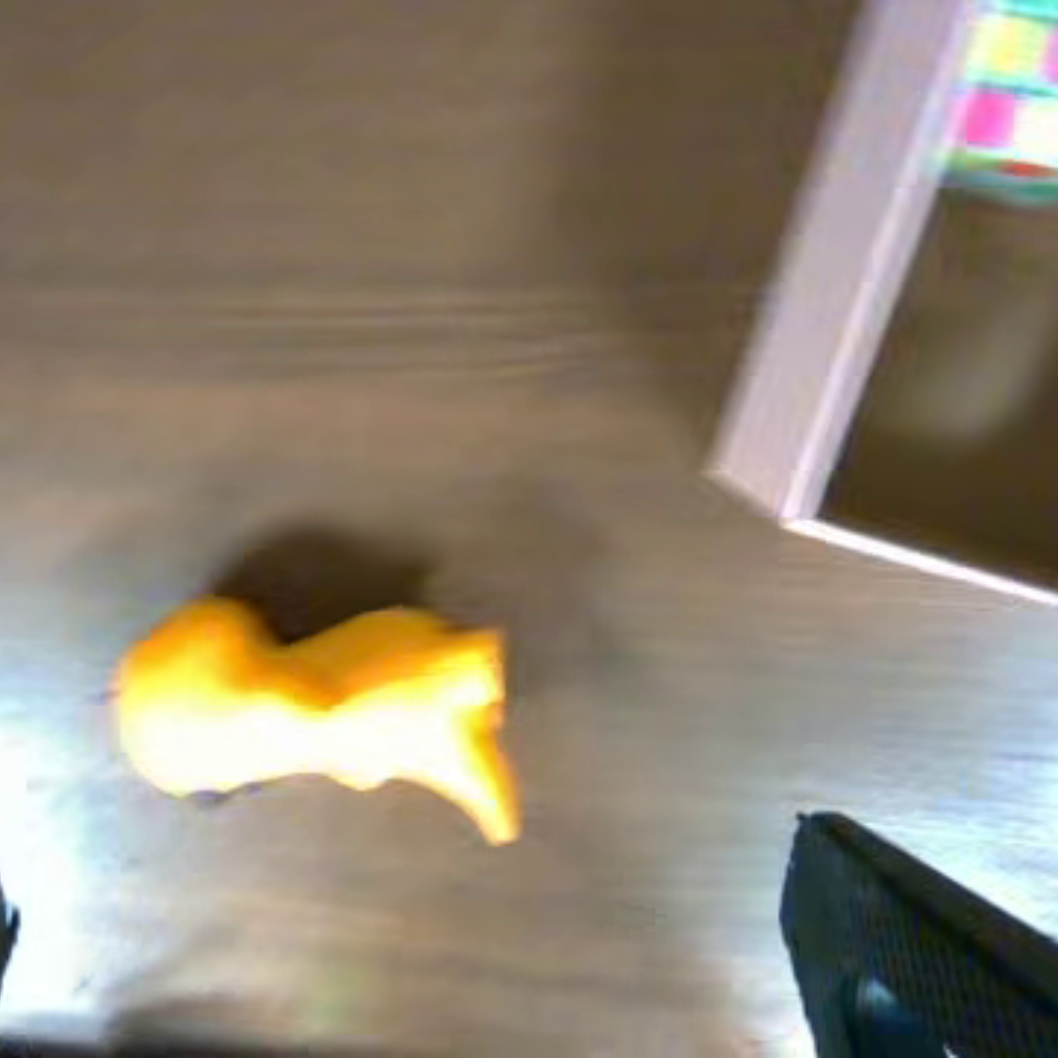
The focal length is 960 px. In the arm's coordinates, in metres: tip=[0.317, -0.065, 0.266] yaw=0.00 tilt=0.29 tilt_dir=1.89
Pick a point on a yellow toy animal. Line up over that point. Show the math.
Yellow toy animal: pixel (318, 715)
Going straight down, the gripper lands at: (476, 492)
Gap right in the image ≈ -0.050 m
Gap up in the image ≈ -0.069 m
Image right, in the arm's axes = (cos(yaw), sin(yaw)) = (cos(0.00), sin(0.00)) = (1.000, 0.000)
Image up, in the arm's axes = (-sin(yaw), cos(yaw)) = (0.000, 1.000)
Move = gap right × image right + gap up × image up = -0.050 × (1.000, 0.000) + (-0.069) × (0.000, 1.000) = (-0.050, -0.069) m
New position = tip + move = (0.317, -0.065) + (-0.050, -0.069) = (0.267, -0.134) m
Distance to move = √((-0.050)² + (-0.069)²) = 0.085 m
Already lined up (within 0.02 m)? 0.085 ≥ 0.02, so no
